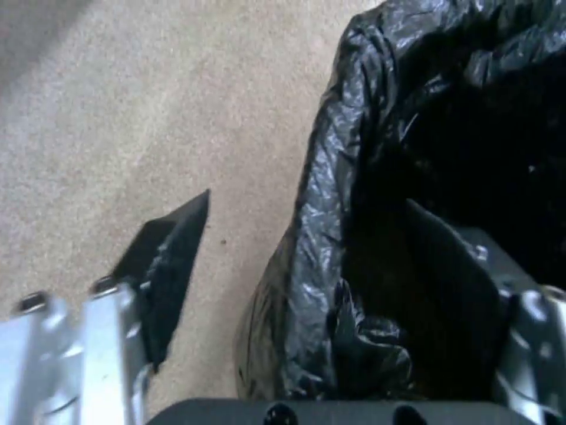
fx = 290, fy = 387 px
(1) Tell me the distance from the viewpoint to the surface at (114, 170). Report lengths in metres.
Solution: ~0.317 m.
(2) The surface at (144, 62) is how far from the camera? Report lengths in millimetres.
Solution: ~356 mm.
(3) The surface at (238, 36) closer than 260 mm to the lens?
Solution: No.
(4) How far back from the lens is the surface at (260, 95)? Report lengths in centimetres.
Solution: ~38.8 cm.
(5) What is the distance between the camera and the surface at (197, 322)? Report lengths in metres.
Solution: ~0.307 m.
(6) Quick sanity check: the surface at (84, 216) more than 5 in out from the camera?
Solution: Yes.
